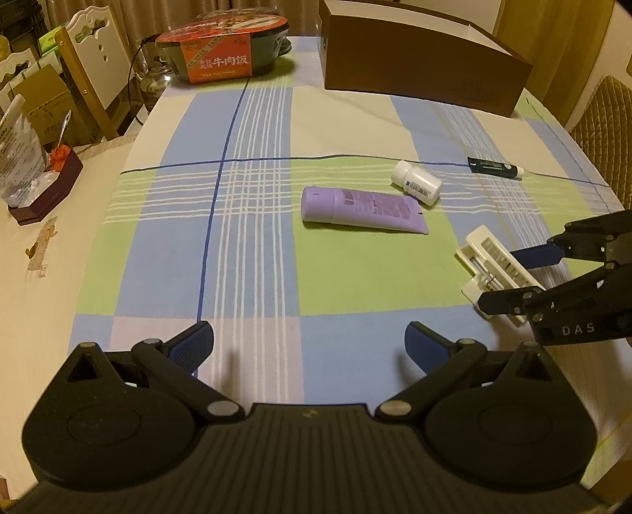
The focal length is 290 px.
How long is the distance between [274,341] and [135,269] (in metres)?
0.13

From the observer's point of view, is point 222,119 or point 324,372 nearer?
point 324,372

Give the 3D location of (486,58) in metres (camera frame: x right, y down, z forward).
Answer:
(0.266, -0.291, 0.310)

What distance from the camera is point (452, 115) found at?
37.4 cm

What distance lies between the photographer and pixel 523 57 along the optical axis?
55.3 cm

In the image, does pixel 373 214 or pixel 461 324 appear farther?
pixel 373 214

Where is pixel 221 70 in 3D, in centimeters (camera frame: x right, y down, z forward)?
(-13.5, -27.7, 37.3)

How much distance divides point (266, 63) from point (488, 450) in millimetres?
494

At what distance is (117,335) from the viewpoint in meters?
0.18

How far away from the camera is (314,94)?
0.38m

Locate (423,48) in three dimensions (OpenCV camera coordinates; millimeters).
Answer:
(159, -285, 316)

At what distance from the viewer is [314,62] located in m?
0.45

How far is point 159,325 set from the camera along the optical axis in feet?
0.63

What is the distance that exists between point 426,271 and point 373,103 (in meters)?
0.27

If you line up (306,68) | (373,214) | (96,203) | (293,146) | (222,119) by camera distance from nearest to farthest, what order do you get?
(373,214), (293,146), (222,119), (306,68), (96,203)

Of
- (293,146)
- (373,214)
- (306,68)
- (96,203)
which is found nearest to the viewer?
(373,214)

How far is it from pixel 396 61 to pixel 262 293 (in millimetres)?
362

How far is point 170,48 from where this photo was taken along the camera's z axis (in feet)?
1.03

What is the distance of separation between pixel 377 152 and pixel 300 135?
0.292 feet

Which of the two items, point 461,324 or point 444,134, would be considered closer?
point 461,324

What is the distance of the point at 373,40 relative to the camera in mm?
313

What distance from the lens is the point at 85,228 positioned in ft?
1.86

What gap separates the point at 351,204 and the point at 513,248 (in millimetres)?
172
